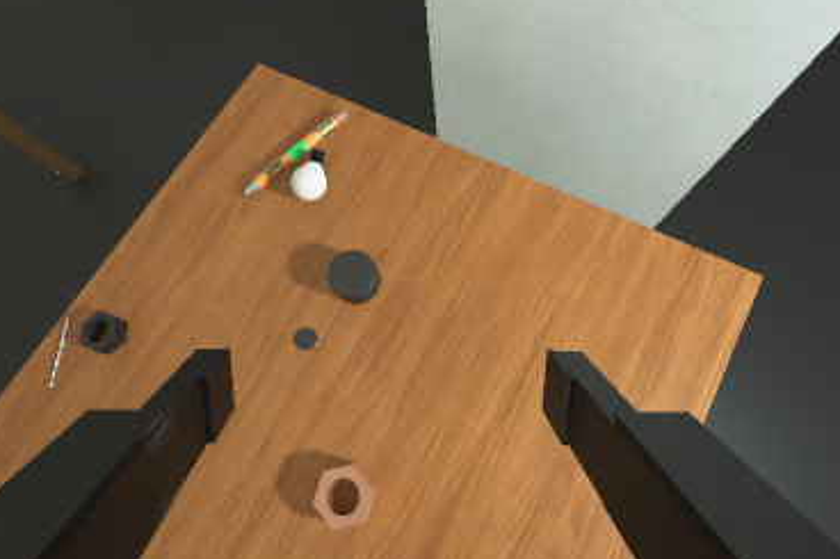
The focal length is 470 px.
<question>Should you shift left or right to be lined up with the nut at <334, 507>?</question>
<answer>Left.</answer>
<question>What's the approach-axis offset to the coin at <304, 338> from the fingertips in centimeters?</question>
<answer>About 21.7 centimeters.</answer>
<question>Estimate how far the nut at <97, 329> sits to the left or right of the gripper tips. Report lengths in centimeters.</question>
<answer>Left 26.2 centimeters.</answer>
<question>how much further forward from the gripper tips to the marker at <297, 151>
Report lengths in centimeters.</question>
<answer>About 31.2 centimeters.</answer>
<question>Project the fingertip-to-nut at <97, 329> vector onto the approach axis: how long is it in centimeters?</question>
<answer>About 24.3 centimeters.</answer>
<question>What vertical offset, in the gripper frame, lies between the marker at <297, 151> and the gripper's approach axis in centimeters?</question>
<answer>Up 7.3 centimeters.</answer>
